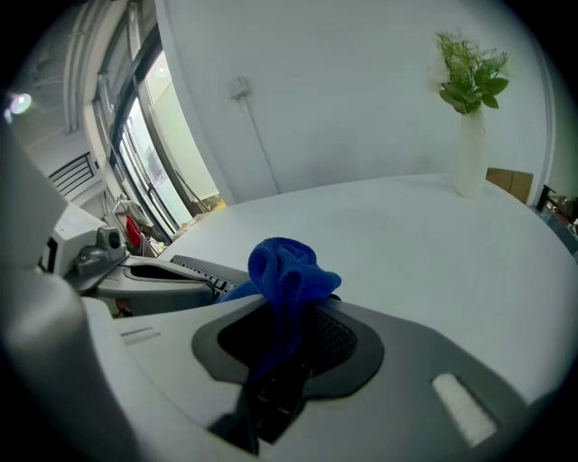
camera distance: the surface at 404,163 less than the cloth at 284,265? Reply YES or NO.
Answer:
NO
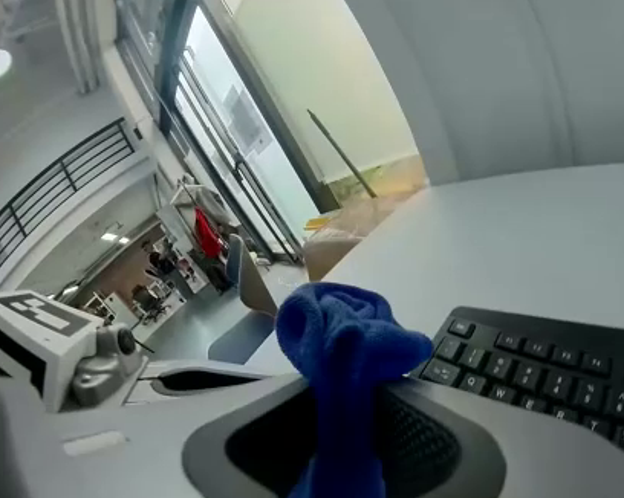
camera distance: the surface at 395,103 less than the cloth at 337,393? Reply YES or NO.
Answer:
NO
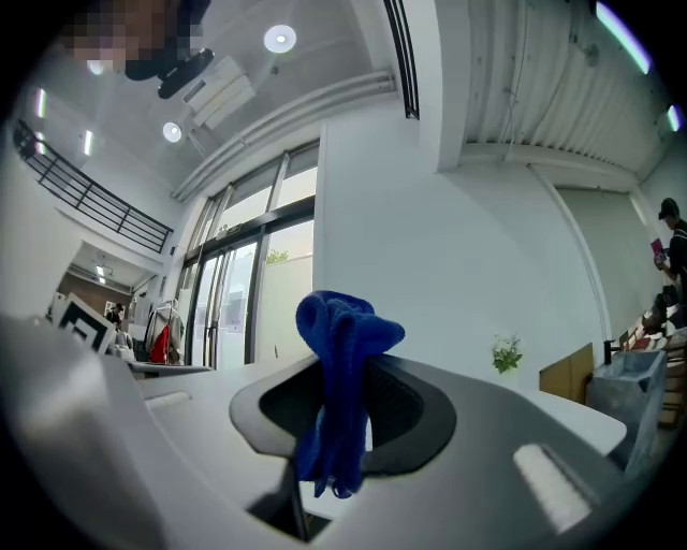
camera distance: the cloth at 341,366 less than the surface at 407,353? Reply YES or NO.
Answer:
YES
